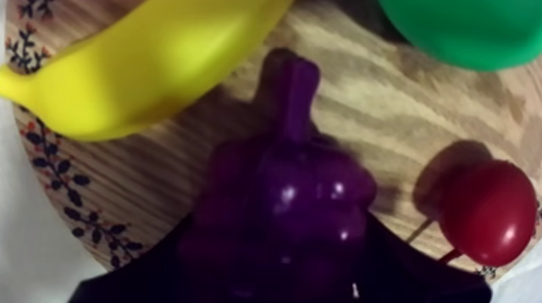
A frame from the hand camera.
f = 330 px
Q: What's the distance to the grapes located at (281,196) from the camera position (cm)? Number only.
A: 8.8
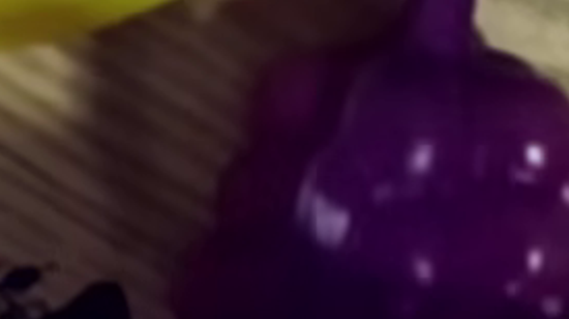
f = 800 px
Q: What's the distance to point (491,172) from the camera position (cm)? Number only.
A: 10.3
